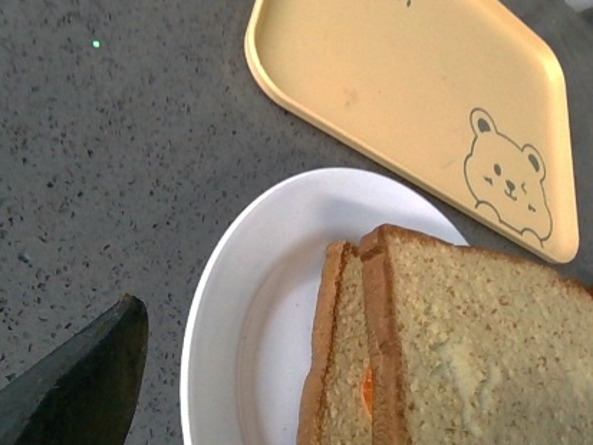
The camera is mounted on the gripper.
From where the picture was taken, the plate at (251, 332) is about 25.4 cm away.
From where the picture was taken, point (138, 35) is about 27.6 cm away.
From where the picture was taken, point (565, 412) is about 25.9 cm away.
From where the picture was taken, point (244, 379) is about 24.6 cm away.
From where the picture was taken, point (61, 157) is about 23.8 cm away.
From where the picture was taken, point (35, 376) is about 8.0 cm away.
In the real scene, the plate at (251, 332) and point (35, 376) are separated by 17.7 cm, point to point.
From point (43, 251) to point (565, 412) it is 23.5 cm.
